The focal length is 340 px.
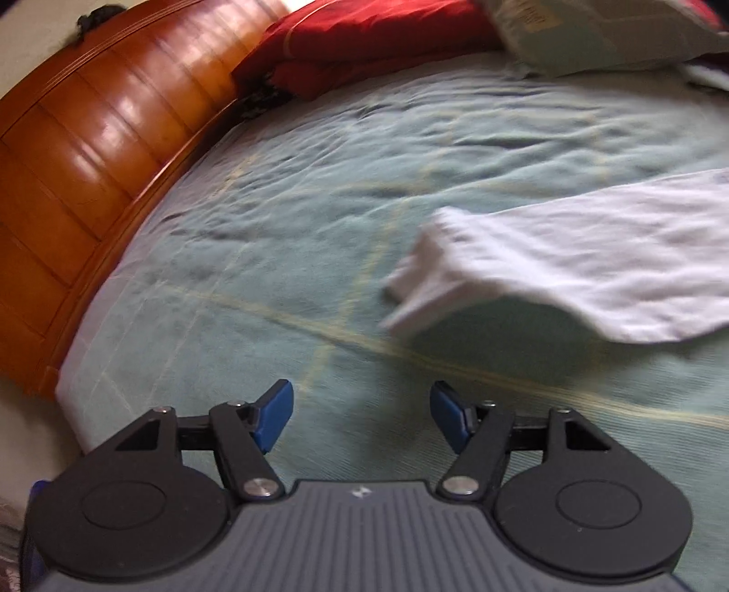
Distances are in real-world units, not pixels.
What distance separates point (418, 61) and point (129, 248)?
2.271 ft

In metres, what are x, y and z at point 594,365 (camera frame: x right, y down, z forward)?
(0.117, 0.029, 0.139)

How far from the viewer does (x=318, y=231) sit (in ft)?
0.977

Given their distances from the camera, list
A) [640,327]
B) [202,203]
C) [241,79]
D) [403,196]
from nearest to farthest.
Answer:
[640,327], [403,196], [202,203], [241,79]

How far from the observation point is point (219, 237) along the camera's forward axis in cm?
38.9

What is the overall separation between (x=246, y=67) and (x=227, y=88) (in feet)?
0.620

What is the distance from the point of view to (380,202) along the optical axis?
286 mm

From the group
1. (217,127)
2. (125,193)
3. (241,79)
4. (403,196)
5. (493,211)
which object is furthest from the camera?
(217,127)

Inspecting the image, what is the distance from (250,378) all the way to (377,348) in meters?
0.096

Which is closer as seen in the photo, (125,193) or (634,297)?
(634,297)

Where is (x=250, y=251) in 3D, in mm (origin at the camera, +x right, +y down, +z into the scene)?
(-111, -56, 329)

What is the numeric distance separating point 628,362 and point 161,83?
1022 mm

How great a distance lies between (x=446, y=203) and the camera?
0.827 ft

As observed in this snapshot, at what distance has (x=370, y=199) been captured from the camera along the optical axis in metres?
0.296

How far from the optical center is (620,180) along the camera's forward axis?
0.640ft

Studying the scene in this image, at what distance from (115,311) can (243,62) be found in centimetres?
65.2

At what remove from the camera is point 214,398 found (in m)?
0.233

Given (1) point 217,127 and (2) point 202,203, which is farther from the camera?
(1) point 217,127

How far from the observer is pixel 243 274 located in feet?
1.017

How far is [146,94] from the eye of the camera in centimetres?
59.9

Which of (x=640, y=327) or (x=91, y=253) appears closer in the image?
(x=640, y=327)

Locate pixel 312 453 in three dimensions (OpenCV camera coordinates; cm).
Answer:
(-2.7, 8.2, 17.7)

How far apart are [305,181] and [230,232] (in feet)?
0.355
